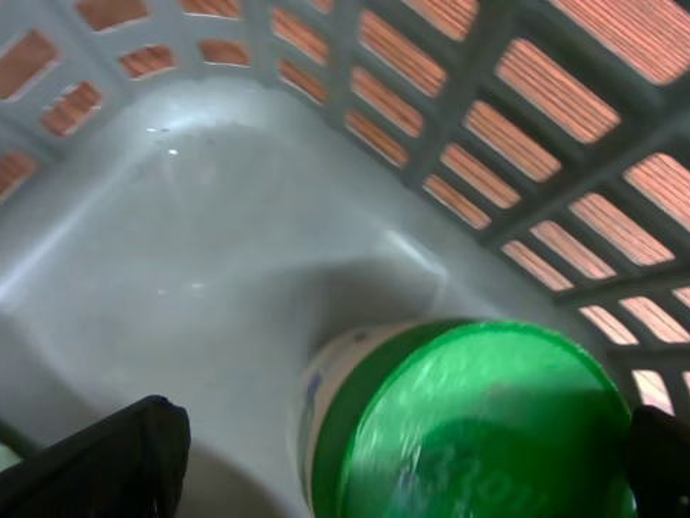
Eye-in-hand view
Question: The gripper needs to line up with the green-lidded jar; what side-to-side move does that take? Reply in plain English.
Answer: The sideways correction needed to align the end effector with the green-lidded jar is 0.6 inches right.

